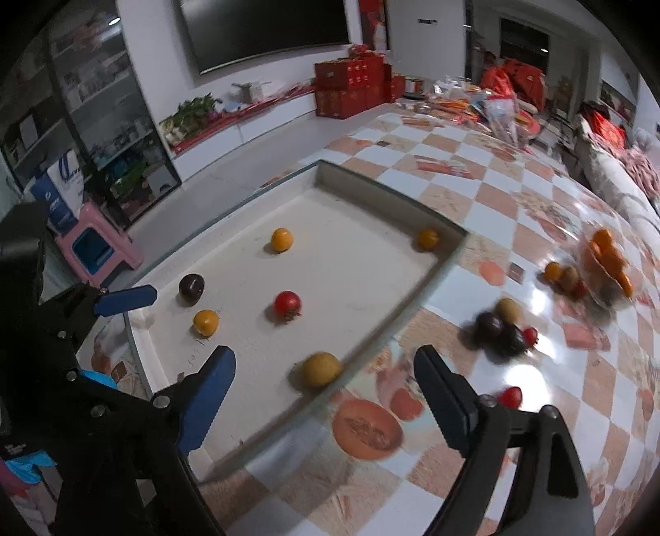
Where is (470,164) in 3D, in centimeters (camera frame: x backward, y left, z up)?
(-33.6, -24.3, 19.4)

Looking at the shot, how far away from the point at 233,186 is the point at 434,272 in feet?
4.830

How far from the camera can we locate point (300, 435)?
0.156 m

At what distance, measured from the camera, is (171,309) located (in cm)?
22.5

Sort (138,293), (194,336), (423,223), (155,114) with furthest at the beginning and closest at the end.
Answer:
1. (155,114)
2. (423,223)
3. (194,336)
4. (138,293)

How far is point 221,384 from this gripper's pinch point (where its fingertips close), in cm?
5.6

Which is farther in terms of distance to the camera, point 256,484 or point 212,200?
point 212,200

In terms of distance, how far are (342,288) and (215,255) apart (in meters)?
0.147

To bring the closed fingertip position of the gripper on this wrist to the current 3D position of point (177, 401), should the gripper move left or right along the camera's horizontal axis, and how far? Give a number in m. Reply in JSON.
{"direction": "left", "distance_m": 0.052}

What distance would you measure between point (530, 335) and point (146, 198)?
1875mm

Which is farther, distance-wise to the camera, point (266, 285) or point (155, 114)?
point (155, 114)

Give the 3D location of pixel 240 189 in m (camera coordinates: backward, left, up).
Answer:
(-1.378, 0.492, 0.547)

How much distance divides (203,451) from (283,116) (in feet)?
7.360

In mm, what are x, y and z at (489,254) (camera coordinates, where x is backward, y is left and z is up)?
(-229, -177, 30)

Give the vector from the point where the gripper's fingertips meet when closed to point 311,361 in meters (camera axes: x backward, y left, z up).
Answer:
(-0.034, 0.009, -0.016)

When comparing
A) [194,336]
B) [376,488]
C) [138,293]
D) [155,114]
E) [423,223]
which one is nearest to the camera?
[376,488]

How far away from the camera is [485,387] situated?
0.510 ft

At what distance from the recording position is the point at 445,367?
0.090m

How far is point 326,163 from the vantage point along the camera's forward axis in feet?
0.972

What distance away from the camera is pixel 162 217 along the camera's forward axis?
1.336 meters

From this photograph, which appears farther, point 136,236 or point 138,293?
point 136,236

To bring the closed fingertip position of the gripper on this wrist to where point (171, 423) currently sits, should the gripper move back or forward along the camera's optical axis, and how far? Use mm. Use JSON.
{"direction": "back", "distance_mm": 68}

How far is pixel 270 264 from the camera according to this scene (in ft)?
0.802

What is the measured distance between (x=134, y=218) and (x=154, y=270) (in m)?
1.578

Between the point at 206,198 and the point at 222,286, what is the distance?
1404mm

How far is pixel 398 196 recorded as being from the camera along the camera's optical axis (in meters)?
0.248

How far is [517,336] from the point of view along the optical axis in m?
0.154
